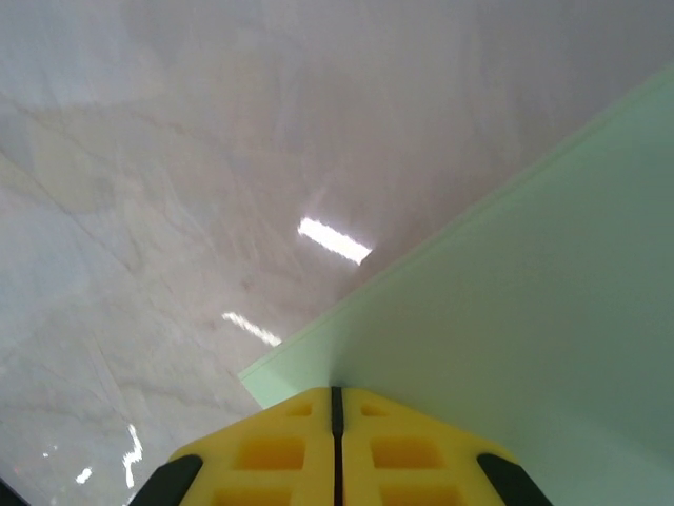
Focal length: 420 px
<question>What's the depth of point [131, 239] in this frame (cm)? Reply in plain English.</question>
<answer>Approximately 10.3 cm.</answer>
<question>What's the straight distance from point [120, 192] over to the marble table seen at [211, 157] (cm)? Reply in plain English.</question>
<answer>Looks like 3.1 cm.</answer>
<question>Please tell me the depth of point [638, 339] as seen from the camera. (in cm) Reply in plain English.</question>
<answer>It's roughly 6.0 cm from the lens.</answer>
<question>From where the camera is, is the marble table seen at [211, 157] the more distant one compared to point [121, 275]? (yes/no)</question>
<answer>No</answer>
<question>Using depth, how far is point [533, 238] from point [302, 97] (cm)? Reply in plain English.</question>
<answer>~4.3 cm</answer>
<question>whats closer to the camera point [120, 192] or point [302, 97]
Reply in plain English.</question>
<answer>I'd say point [302, 97].</answer>
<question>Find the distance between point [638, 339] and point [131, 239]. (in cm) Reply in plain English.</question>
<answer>That's roughly 10.6 cm.</answer>
